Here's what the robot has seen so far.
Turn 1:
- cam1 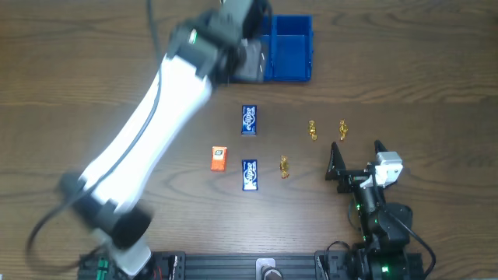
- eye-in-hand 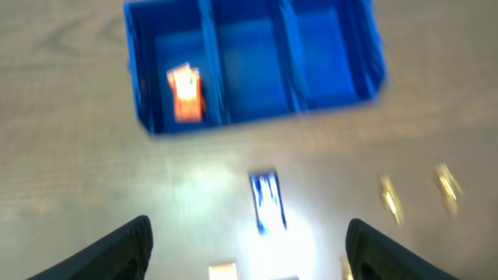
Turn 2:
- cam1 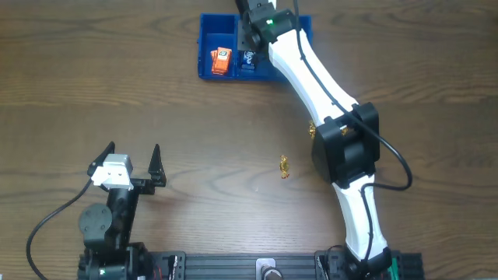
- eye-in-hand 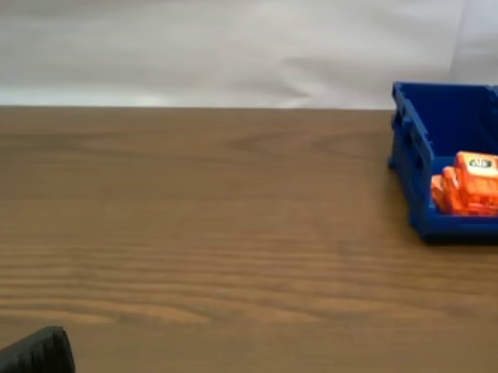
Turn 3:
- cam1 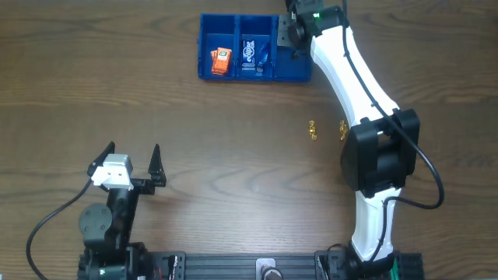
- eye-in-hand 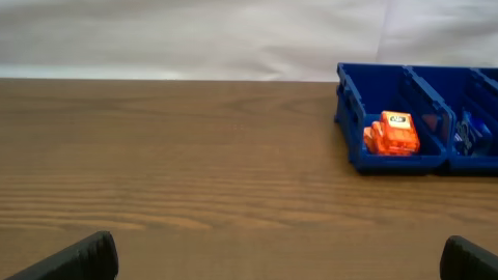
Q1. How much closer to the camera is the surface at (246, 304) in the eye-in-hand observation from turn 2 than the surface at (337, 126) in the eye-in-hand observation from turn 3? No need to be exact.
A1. 0.14 m

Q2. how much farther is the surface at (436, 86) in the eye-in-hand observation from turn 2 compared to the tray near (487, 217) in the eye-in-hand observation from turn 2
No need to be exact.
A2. 0.11 m

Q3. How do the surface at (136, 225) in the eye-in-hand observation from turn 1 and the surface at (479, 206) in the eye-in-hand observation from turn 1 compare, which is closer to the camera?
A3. The surface at (136, 225) in the eye-in-hand observation from turn 1

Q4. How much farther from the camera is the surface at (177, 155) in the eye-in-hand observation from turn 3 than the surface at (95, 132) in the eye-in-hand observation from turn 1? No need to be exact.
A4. 0.06 m

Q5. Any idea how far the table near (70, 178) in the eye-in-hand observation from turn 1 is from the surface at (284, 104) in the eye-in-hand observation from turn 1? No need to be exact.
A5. 0.33 m

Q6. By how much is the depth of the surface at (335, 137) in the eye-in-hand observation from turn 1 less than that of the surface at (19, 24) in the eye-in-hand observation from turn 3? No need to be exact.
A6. 0.22 m

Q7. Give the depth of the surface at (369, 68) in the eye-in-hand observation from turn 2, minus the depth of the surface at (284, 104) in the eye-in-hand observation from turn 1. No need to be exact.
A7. 0.21 m

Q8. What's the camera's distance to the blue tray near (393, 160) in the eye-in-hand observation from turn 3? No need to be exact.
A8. 0.36 m

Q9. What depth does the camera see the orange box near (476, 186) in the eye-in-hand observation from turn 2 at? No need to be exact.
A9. 0.37 m

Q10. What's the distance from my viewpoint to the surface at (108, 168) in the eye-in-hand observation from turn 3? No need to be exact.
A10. 0.41 m

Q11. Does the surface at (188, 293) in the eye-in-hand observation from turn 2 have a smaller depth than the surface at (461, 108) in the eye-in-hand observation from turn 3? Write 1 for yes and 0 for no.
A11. 1

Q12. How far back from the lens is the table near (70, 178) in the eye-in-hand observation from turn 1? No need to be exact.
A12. 0.36 m

